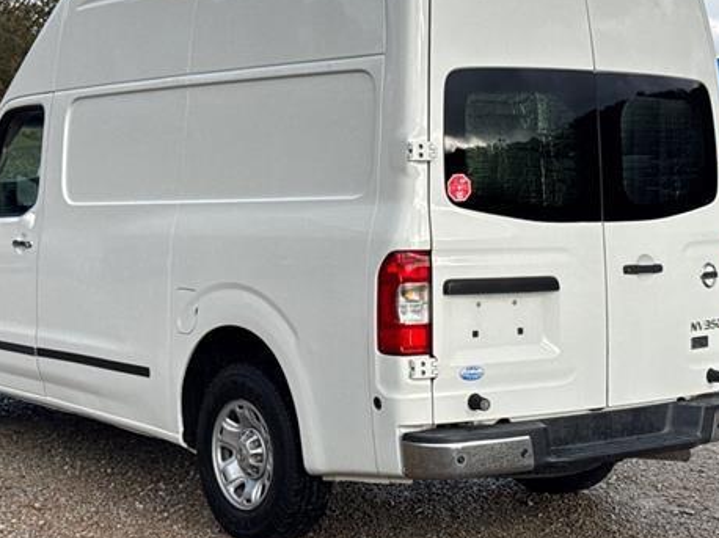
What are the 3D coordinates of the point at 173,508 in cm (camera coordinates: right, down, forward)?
(-91, 117, 572)

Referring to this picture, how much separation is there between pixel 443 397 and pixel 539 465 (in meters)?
0.47

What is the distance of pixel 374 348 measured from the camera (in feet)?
14.4

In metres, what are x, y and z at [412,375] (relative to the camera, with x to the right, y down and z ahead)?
(0.19, 0.39, 4.34)

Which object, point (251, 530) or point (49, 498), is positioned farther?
point (49, 498)

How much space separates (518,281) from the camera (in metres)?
4.57

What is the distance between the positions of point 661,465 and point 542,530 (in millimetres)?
1555

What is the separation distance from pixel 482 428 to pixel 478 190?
0.91 metres

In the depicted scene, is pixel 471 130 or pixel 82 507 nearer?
pixel 471 130

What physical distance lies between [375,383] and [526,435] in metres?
0.61

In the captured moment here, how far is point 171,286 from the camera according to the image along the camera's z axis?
5386mm

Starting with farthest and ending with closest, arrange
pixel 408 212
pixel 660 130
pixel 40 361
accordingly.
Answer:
pixel 40 361
pixel 660 130
pixel 408 212

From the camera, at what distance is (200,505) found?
5766mm

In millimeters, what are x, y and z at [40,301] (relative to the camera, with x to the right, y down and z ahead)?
(-1725, 179, 6274)

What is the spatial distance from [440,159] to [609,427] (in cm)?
134

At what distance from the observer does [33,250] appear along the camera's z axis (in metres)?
6.33

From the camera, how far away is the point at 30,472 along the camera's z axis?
644 centimetres

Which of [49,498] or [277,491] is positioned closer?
[277,491]

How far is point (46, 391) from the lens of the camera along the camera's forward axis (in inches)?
249

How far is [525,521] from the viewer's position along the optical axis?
219 inches

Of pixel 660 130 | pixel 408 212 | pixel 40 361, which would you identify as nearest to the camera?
pixel 408 212

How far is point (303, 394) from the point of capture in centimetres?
472

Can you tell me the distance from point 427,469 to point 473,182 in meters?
1.10
